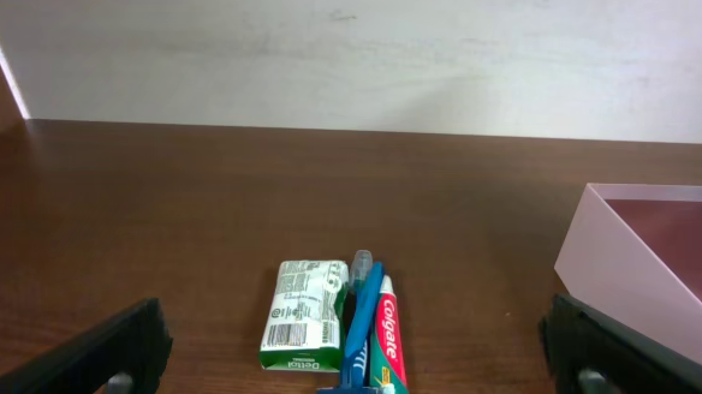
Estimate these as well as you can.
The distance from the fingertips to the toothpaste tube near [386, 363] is 178 millimetres.
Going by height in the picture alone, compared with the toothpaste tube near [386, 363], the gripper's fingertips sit higher.
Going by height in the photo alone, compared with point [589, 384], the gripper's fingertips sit higher.
